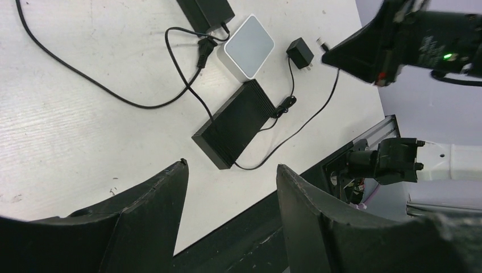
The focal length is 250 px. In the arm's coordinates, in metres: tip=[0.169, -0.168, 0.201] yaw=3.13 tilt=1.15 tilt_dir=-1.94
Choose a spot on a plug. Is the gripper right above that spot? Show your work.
Plug: at (300, 54)
Going straight down, the gripper lands at: (140, 170)
Gap right in the picture: about 0.276 m
Gap up in the picture: about 0.226 m
Picture right, in the arm's axes = (cos(yaw), sin(yaw)) = (cos(3.13), sin(3.13)) = (-1.000, 0.012)
Picture up, in the arm's axes = (-sin(yaw), cos(yaw)) = (-0.012, -1.000)
Move = gap right * picture right + gap up * picture up = 0.276 * (-1.000, 0.012) + 0.226 * (-0.012, -1.000) = (-0.279, -0.223) m
Goal = tip + move = (0.169, -0.168) + (-0.279, -0.223) = (-0.110, -0.391) m
Distance to move = sqrt((-0.279)^2 + (-0.223)^2) = 0.357 m
Lined up (within 0.02 m)? 0.357 >= 0.02, so no
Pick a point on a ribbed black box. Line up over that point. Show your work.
Ribbed black box: at (223, 137)
Going straight down, the gripper lands at: (140, 170)
Gap right in the picture: about 0.103 m
Gap up in the picture: about 0.046 m
Picture right, in the arm's axes = (cos(yaw), sin(yaw)) = (cos(3.13), sin(3.13)) = (-1.000, 0.012)
Picture up, in the arm's axes = (-sin(yaw), cos(yaw)) = (-0.012, -1.000)
Move = gap right * picture right + gap up * picture up = 0.103 * (-1.000, 0.012) + 0.046 * (-0.012, -1.000) = (-0.104, -0.045) m
Goal = tip + move = (0.169, -0.168) + (-0.104, -0.045) = (0.065, -0.213) m
Distance to move = sqrt((-0.104)^2 + (-0.045)^2) = 0.113 m
Lined up to begin with (within 0.02 m)? 0.113 >= 0.02, so no
